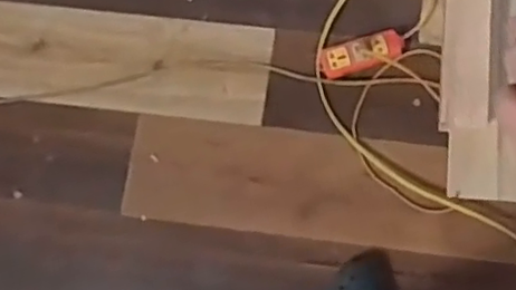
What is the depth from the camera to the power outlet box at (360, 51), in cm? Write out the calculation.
Opposite edges: (317, 68), (404, 43)
Physical size across the line of sight: about 17.8 cm
Size in the image = sqrt((404 - 317)^2 + (68 - 43)^2) = 91 px
Focal length: about 700 px
Distance = focal length * physical size / size in the image = 700 * 17.8 / 91 = 136.9 cm
